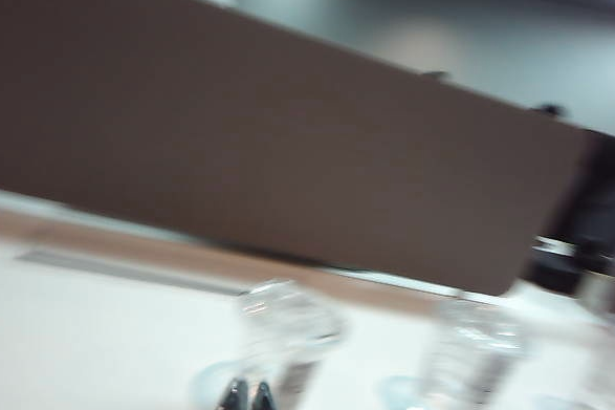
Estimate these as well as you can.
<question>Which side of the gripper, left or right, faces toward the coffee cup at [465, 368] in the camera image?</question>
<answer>right</answer>
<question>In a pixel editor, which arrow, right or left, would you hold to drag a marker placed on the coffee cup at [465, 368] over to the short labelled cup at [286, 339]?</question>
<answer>left</answer>
